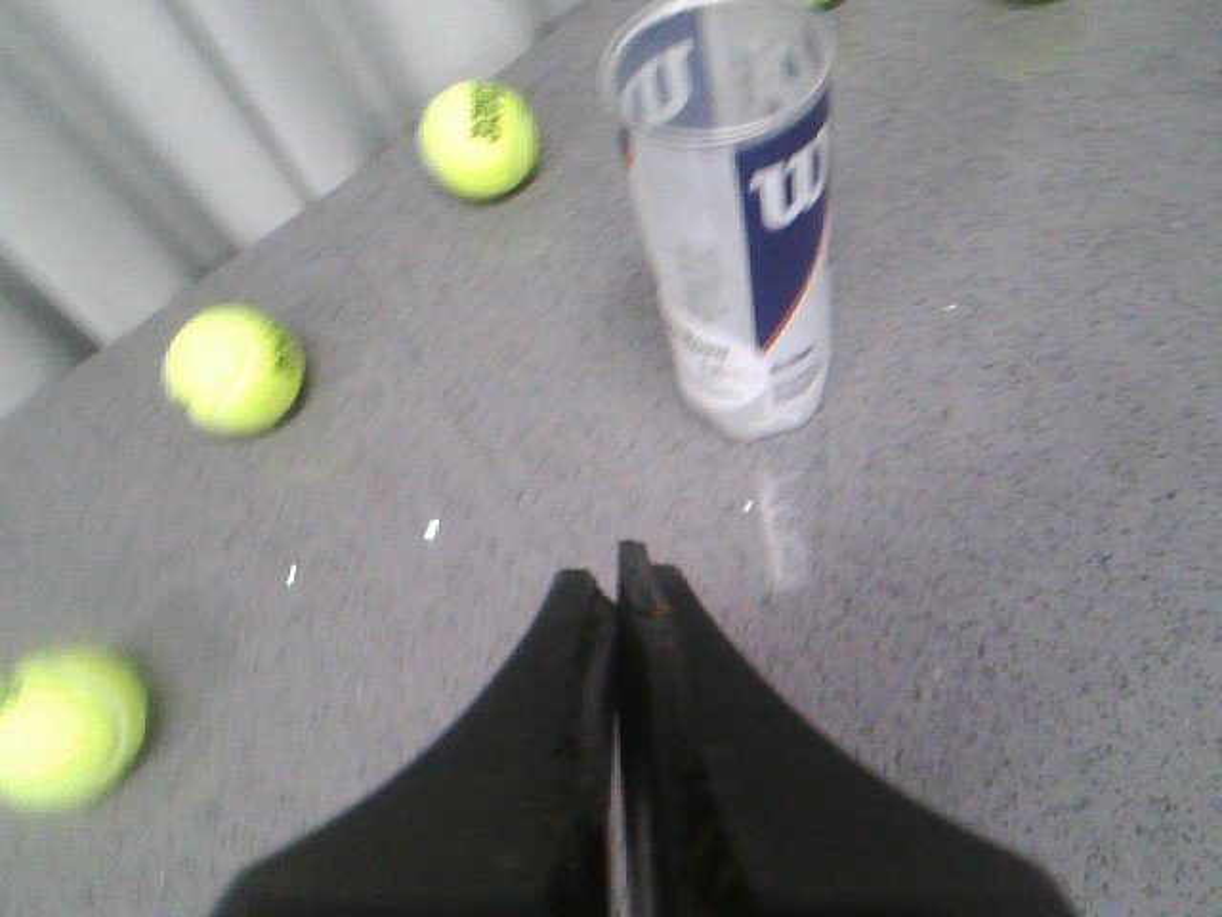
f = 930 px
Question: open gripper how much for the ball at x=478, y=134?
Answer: about 7.3 cm

